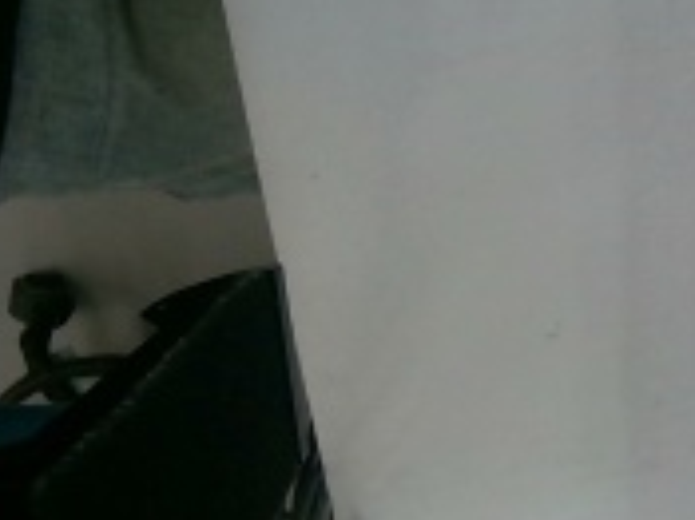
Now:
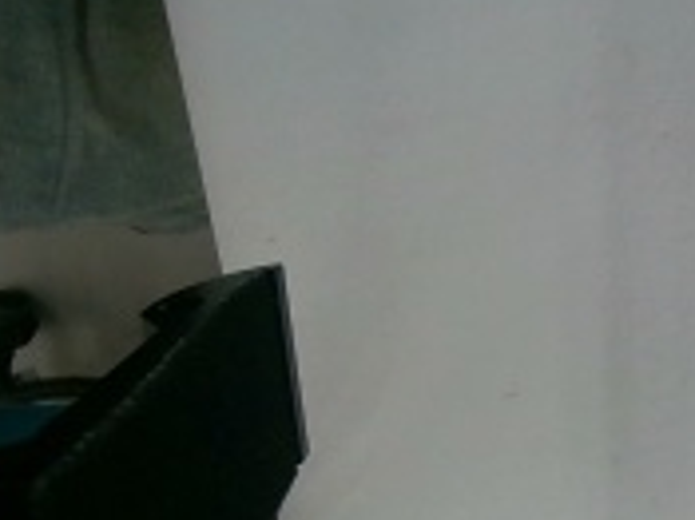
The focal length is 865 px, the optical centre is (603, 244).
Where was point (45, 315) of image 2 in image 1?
[81, 296]
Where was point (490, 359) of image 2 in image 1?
[533, 299]
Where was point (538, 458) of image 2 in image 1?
[580, 400]
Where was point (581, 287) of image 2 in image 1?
[623, 226]
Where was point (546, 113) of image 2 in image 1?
[587, 47]
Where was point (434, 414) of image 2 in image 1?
[477, 356]
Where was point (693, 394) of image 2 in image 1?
out of view
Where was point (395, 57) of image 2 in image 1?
out of view
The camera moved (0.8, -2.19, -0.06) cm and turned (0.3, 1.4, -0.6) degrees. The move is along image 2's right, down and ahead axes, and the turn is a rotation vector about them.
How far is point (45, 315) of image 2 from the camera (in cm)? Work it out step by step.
Same point in image 1: (81, 296)
Lens distortion: small
Corrected for the turn = (81, 296) rotated by (-0.3, -1.4, 0.6) degrees = (51, 296)
Shift in y = 296 − 315 = -19 px
Pixels from centre = 296 − 244 = 52 px
Depth = (focal length × move down − pixels from centre × move ahead) ÷ shift = (865 × (-2.19) − 52 × (-0.06)) ÷ (-19) = (-1894.35 − (-3.12)) ÷ (-19) = -1891.23 ÷ (-19) = 99.5 cm
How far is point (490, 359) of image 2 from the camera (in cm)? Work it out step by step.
Same point in image 1: (533, 299)
Lens distortion: small
Corrected for the turn = (533, 299) rotated by (-0.3, -1.4, 0.6) degrees = (511, 303)
Shift in y = 303 − 359 = -56 px
Pixels from centre = 303 − 244 = 59 px
Depth = (focal length × move down − pixels from centre × move ahead) ÷ shift = (865 × (-2.19) − 59 × (-0.06)) ÷ (-56) = (-1894.35 − (-3.54)) ÷ (-56) = -1890.81 ÷ (-56) = 33.8 cm
